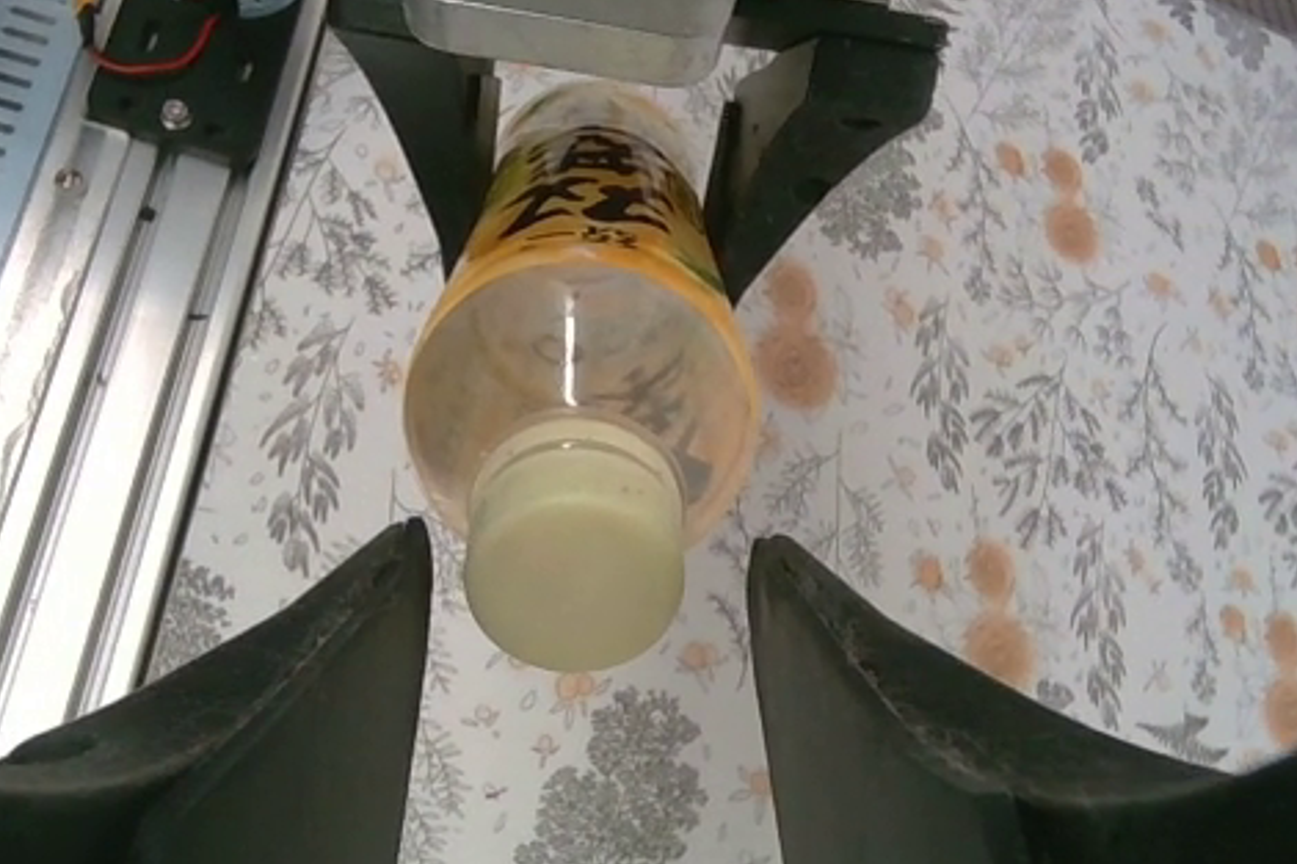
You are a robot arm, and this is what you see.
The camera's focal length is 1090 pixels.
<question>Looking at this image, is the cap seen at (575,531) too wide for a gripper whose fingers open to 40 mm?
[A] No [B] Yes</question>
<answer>[A] No</answer>
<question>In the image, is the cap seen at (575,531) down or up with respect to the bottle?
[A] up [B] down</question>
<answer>[B] down</answer>
